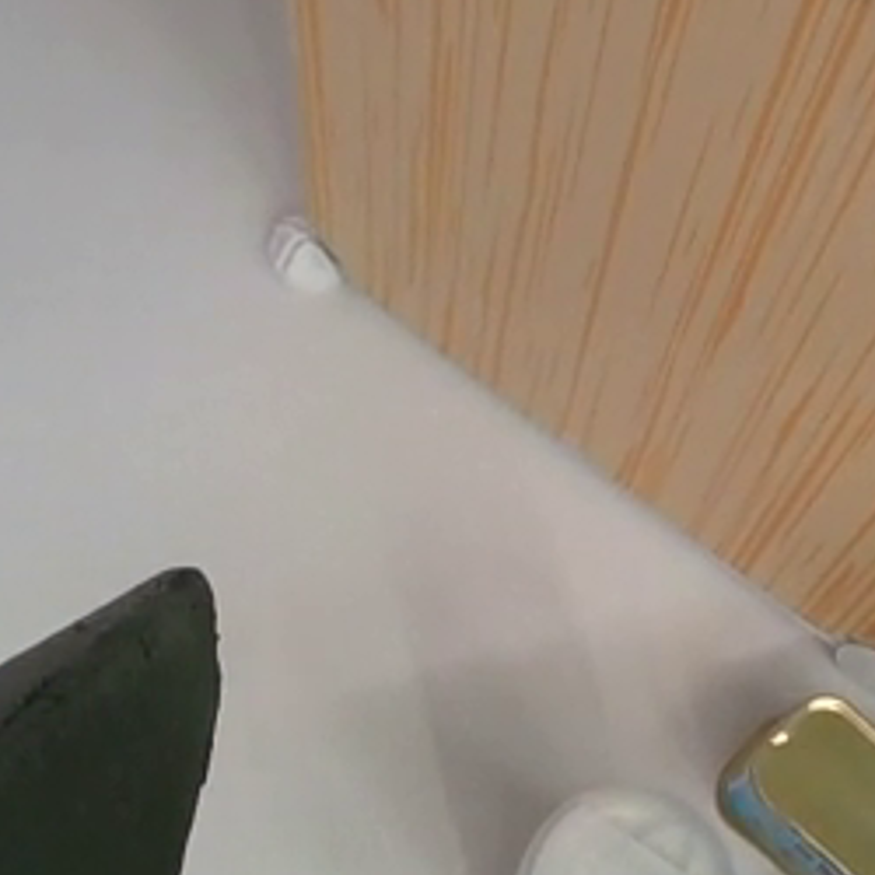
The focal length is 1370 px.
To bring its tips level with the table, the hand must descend 39.2 cm.
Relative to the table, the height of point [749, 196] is 22.0 cm.
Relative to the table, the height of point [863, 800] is 5.0 cm.
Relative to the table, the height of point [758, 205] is 21.9 cm.
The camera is 53.5 cm above the table.
